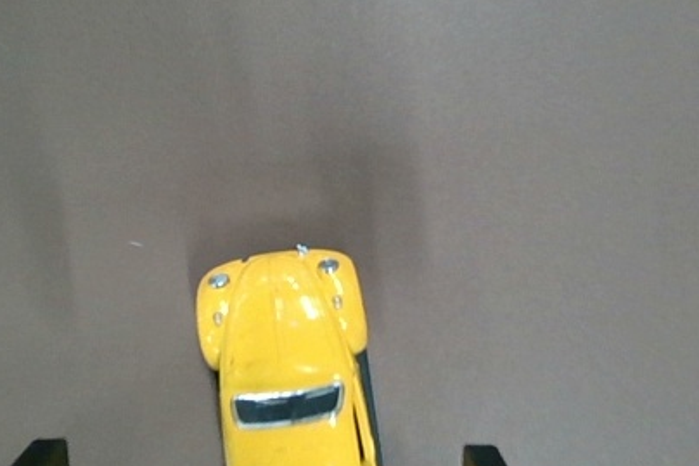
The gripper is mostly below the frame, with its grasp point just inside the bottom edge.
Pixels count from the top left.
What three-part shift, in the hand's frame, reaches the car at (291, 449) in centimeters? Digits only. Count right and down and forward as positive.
(+0.5, +0.0, +0.4)
